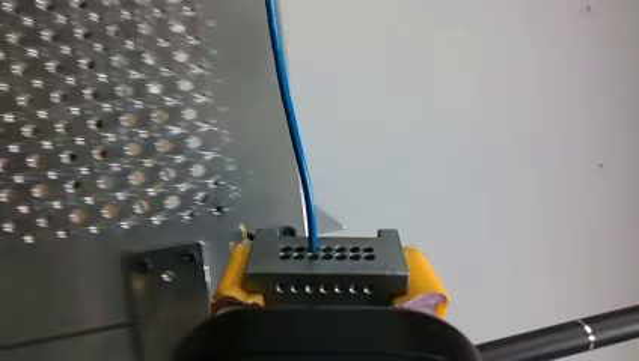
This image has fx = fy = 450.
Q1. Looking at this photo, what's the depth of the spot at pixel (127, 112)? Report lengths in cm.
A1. The camera is 30.8cm from the spot at pixel (127, 112).

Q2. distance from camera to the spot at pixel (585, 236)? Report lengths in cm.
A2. Depth: 40.8cm.

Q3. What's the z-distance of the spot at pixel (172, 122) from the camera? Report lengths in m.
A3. Estimated at 0.314m.

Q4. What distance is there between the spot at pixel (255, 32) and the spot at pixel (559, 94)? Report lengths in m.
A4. Around 0.258m.

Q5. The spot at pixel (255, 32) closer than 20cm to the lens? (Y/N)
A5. N

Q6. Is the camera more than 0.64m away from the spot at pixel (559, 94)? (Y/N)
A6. N

